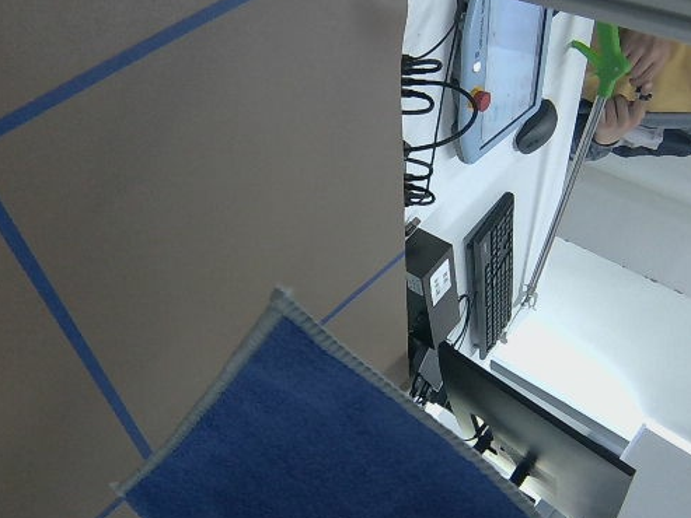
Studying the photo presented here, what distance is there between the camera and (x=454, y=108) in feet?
3.237

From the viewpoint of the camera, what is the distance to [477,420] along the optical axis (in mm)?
1182

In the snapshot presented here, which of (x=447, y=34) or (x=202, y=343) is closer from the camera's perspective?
(x=202, y=343)

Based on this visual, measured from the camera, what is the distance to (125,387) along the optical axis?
564mm

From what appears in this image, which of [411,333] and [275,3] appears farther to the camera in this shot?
[411,333]

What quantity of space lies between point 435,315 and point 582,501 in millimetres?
388

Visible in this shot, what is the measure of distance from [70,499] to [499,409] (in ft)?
2.169

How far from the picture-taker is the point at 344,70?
600mm

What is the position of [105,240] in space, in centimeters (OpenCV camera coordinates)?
(-17.7, -1.4, 47.9)

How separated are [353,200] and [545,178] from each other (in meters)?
0.815

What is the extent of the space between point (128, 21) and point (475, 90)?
2.063 feet

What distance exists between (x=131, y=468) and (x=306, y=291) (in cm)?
25.1

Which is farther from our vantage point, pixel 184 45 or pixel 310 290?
pixel 310 290

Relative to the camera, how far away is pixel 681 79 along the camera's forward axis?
58.07 inches

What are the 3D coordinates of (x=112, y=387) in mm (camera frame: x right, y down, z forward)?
(-199, 110, 552)

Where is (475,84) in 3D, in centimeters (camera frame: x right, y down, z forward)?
(18.6, -24.9, 94.3)

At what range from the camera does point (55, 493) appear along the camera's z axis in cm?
55.5

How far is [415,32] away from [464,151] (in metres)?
0.250

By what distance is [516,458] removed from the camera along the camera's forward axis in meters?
1.143

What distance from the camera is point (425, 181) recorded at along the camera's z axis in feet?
3.231

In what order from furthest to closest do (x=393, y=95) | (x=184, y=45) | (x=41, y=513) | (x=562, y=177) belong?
(x=562, y=177) → (x=393, y=95) → (x=41, y=513) → (x=184, y=45)

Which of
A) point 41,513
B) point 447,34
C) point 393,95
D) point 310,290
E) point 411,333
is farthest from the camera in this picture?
point 411,333

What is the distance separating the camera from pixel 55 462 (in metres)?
0.539
